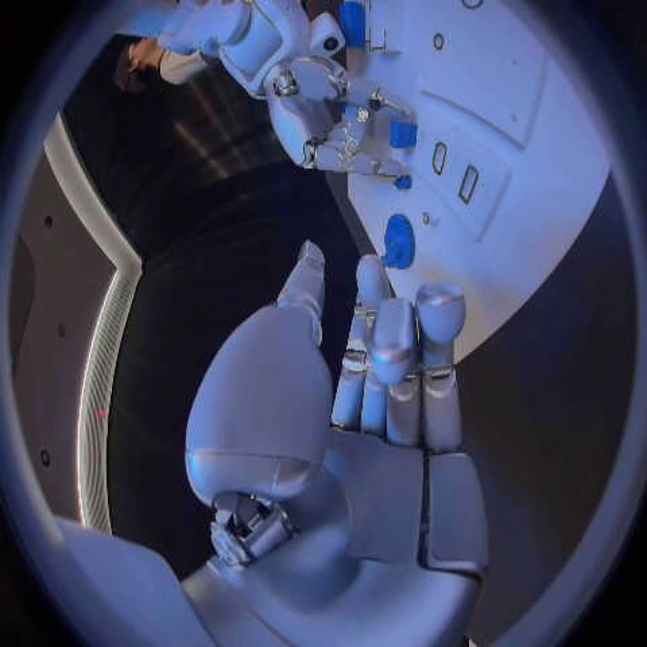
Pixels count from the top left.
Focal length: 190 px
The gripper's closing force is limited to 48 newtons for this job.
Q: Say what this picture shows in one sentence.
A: A robot's wrist camera looks past its own jointed hand toward a pale work surface with blue pieces on it, where another robot hand is reaching in.
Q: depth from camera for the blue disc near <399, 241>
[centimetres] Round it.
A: 22 cm
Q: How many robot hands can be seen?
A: Two
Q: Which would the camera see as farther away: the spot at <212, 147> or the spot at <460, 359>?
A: The spot at <212, 147>
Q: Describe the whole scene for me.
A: A large silver-grey robot hand fills the lower middle of a round, fisheye view. Beyond it, a second robot hand reaches over a pale surface with blue pieces and outlined slots. The surroundings are dark, with a bright strip along the left and part of a person at the top left.
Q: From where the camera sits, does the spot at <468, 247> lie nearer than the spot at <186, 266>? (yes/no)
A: Yes
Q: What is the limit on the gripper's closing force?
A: The closing force is limited to 48 newtons.
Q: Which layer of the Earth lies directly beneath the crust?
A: The mantle
